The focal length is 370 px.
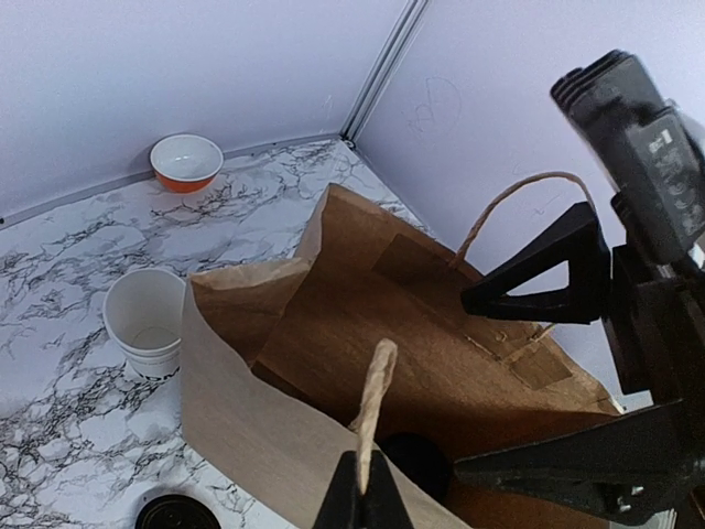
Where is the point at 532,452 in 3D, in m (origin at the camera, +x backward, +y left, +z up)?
(-0.097, -0.053, -0.055)

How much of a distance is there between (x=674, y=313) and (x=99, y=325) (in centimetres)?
51.3

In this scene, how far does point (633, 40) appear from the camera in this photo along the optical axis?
1.315 feet

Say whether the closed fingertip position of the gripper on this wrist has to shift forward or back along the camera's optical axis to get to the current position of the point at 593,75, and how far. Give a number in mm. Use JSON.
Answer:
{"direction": "back", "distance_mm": 27}

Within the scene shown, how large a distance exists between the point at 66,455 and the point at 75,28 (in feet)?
1.609

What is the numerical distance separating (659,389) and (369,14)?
0.735 m

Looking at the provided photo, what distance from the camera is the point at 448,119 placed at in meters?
0.701

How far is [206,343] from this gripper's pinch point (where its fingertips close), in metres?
0.100

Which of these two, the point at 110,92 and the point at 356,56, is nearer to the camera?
the point at 110,92

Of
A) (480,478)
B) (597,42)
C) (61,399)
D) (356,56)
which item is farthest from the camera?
(356,56)

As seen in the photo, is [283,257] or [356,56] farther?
[356,56]

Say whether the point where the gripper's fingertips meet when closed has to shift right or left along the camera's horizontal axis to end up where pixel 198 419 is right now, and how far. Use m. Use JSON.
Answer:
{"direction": "left", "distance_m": 0.128}

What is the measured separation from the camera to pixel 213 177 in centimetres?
53.7

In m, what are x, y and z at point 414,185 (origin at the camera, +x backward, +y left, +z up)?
(-0.822, -0.126, 0.194)

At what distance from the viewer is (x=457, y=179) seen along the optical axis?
0.738 m

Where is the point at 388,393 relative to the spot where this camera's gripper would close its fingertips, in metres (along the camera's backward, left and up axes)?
(-0.226, -0.025, -0.055)

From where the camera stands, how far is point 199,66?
473mm

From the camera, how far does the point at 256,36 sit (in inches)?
19.47

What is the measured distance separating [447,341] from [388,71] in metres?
0.686

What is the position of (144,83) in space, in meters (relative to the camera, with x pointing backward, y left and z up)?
(-0.428, 0.308, 0.271)

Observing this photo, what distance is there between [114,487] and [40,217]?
0.395 metres

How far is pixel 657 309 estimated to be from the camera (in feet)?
0.315

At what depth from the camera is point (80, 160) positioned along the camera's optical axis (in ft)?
1.441

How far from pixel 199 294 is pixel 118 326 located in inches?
9.27

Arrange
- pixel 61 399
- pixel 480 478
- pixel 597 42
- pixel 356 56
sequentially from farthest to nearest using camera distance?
pixel 356 56 → pixel 597 42 → pixel 61 399 → pixel 480 478

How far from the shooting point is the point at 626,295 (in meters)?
0.140

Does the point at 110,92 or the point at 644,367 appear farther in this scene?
the point at 110,92
